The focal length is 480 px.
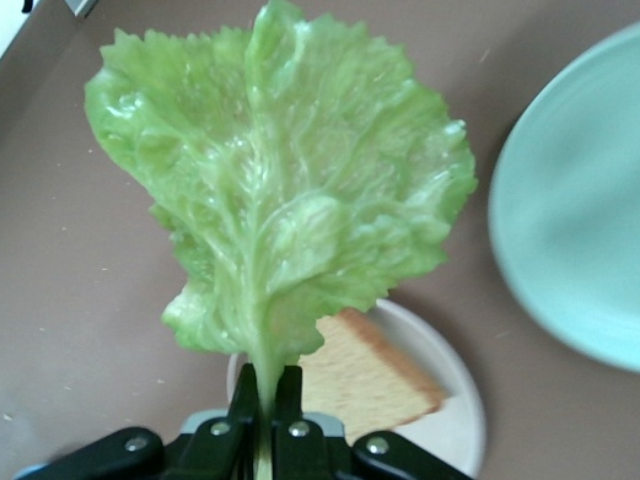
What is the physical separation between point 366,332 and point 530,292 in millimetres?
110

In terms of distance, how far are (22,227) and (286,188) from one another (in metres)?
0.460

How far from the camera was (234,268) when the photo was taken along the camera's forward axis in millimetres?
132

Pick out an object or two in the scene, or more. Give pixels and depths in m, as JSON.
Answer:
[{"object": "mint green plate", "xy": [609, 209], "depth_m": 0.290}, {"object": "bread", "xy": [374, 375], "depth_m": 0.340}, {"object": "lettuce", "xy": [278, 183], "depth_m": 0.129}]

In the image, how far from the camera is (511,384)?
0.345 metres

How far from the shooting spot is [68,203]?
1.473 feet

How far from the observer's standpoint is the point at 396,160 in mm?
137

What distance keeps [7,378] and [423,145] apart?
603 millimetres

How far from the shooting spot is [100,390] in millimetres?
498

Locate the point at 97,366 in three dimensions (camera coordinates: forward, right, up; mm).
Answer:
(491, -232, -132)

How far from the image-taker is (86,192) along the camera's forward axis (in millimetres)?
438

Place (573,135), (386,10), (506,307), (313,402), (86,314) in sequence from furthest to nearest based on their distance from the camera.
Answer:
(86,314) → (313,402) → (506,307) → (386,10) → (573,135)

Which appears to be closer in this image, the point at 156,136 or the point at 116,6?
the point at 156,136

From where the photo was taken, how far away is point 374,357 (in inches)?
13.26

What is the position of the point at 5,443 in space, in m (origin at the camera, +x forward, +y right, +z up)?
(0.585, -0.392, -0.254)

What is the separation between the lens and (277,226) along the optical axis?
0.131 metres

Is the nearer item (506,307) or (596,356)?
(596,356)

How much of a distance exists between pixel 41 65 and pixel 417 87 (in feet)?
1.379
